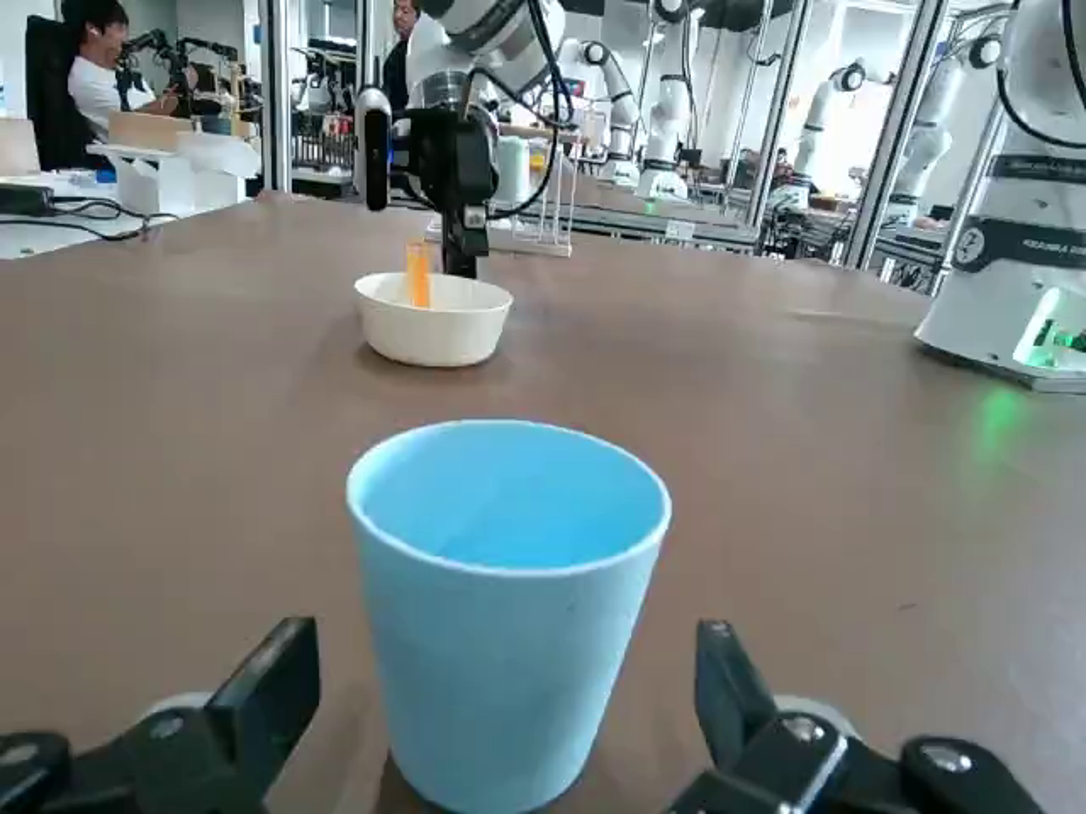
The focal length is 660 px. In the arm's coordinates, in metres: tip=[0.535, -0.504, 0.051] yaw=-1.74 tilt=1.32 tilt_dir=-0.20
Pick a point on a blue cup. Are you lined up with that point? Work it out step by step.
Blue cup: pixel (509, 630)
Where the gripper would land if it went straight down: (492, 791)
Offset right in the image ≈ -0.001 m
Offset up in the image ≈ -0.018 m (measured in the arm's xy plane; from this camera angle, the point appears above the landing spot)
Image right, in the arm's axes = (cos(yaw), sin(yaw)) = (cos(-1.74), sin(-1.74)) = (-0.168, -0.986)
Image up, in the arm's axes = (-sin(yaw), cos(yaw)) = (0.986, -0.168)
Move = offset right × image right + offset up × image up = -0.001 × (-0.168, -0.986) + (-0.018) × (0.986, -0.168) = (-0.018, 0.004) m
Goal = tip + move = (0.535, -0.504) + (-0.018, 0.004) = (0.517, -0.500) m
Distance to move = √((-0.018)² + 0.004²) = 0.018 m
Lined up (within 0.02 m)? 0.018 < 0.02, so yes
